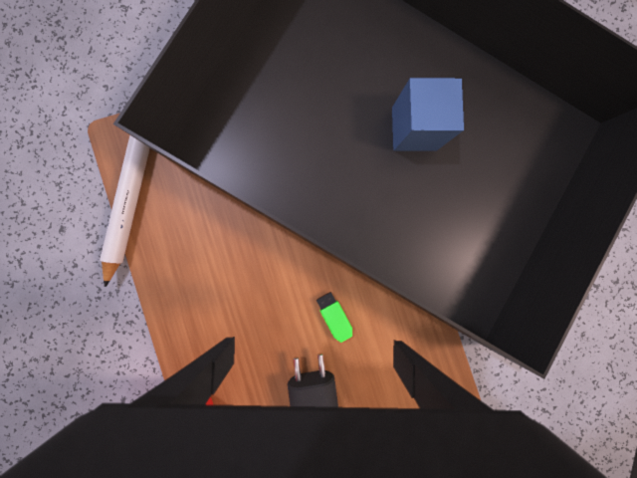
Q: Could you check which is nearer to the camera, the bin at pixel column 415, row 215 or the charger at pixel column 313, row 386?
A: The charger is closer.
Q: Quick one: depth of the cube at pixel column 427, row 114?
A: I'd say 18.0 cm.
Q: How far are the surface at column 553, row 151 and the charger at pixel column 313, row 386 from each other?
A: ~28.3 cm
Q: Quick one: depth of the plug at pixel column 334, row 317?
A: 20.4 cm, roughly.
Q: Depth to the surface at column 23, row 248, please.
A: Its depth is about 20.4 cm.
